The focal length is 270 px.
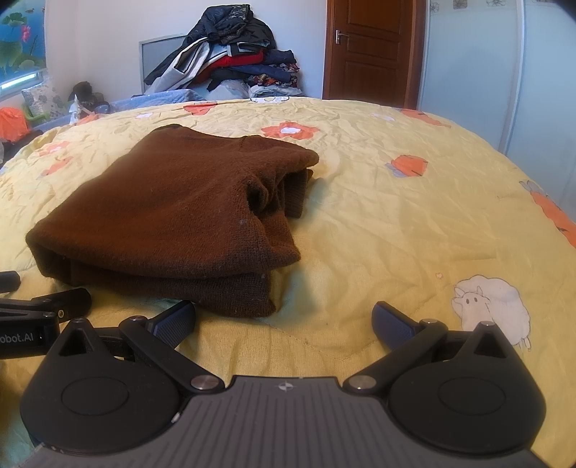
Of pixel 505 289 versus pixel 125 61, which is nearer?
pixel 505 289

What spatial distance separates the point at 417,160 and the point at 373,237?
0.202 metres

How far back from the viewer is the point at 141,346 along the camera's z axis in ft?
0.222

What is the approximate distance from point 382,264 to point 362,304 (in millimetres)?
37

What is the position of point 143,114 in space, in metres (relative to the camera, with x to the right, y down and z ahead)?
(-0.367, -0.329, 0.558)

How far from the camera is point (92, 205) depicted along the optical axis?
0.530 feet

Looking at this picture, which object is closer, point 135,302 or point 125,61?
point 135,302

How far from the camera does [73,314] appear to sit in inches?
4.31

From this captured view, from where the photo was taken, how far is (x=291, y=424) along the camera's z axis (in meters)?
0.045

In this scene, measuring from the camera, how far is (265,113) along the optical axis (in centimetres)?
49.6

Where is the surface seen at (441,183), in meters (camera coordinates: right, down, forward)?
(0.181, -0.070, 0.272)

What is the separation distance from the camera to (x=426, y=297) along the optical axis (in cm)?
14.7

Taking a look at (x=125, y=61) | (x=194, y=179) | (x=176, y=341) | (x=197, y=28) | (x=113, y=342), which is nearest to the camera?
(x=113, y=342)

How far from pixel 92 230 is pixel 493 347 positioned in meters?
0.217

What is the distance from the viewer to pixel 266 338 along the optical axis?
12.9 centimetres

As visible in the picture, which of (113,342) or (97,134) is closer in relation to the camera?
(113,342)

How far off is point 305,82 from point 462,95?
59.34 inches

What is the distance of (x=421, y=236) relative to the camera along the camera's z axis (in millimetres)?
192

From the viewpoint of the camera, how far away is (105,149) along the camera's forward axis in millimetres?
366

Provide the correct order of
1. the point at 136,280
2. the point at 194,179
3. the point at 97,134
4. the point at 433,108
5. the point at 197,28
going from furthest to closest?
the point at 197,28
the point at 433,108
the point at 97,134
the point at 194,179
the point at 136,280

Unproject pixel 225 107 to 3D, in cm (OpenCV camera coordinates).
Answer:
(-14.2, -31.4, 55.5)

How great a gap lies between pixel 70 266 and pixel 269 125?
38.2 centimetres

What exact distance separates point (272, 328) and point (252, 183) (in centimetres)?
8.2
